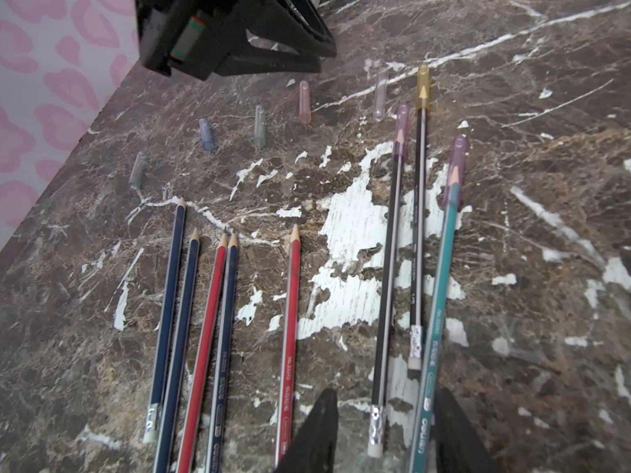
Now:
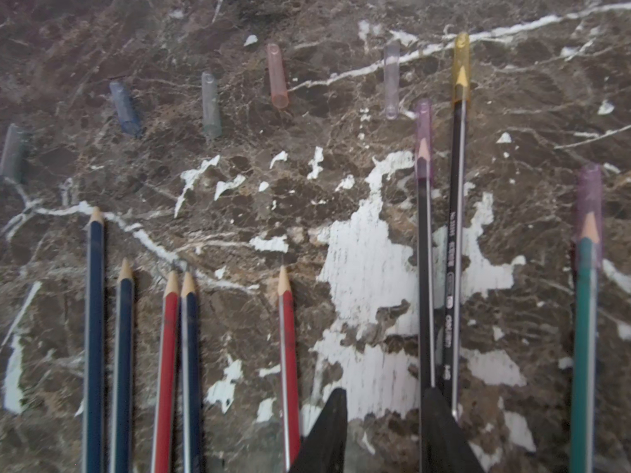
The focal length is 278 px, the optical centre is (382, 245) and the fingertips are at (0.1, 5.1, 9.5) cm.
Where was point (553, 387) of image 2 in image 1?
[486, 298]
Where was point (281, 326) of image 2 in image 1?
[290, 264]
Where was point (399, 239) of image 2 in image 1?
[378, 202]
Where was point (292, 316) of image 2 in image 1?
[299, 258]
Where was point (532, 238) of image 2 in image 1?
[478, 192]
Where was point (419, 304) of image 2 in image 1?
[387, 243]
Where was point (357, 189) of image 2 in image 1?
[353, 171]
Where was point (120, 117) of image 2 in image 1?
[203, 141]
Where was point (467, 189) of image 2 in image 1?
[431, 163]
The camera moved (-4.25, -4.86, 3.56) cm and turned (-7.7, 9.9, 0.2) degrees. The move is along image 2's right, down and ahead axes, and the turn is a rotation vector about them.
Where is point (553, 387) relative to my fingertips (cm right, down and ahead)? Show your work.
In image 1: (486, 298)
Lens distortion: small
Without the rotation = (486, 298) rotated by (7.7, -9.9, -0.2) degrees = (433, 258)
Disparity in y = 258 - 387 = -129 px
Pixels from centre = 258 - 245 = 13 px
Depth = (focal length · move down - pixels from centre · move ahead) / disparity = (278 · (-4.86) - 13 · 3.56) / (-129) = (-1351.08 - 46.28) / (-129) = -1397.36 / (-129) = 10.8 cm
Right of the camera ≈ 6.6 cm
Down from the camera ≈ 5.2 cm
From the fingertips = (right, down, depth) - fingertips = (6.6, 5.2, 10.8) - (0.1, 5.1, 9.5) = (6.5, 0.1, 1.3) cm
Between the fingers? no
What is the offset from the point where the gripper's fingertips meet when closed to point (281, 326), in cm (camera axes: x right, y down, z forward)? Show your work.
In image 1: (290, 264)
Lens distortion: small
Without the rotation = (290, 264) rotated by (7.7, -9.9, -0.2) degrees = (233, 227)
Disparity in y = 227 - 326 = -99 px
Pixels from centre = 227 - 245 = -18 px
Depth = (focal length · move down - pixels from centre · move ahead) / disparity = (278 · (-4.86) - (-18) · 3.56) / (-99) = (-1351.08 - (-64.08)) / (-99) = -1287 / (-99) = 13.0 cm
Right of the camera ≈ -4.7 cm
Down from the camera ≈ 3.5 cm
From the fingertips = (right, down, depth) - fingertips = (-4.7, 3.5, 13.0) - (0.1, 5.1, 9.5) = (-4.8, -1.6, 3.5) cm
Between the fingers? no
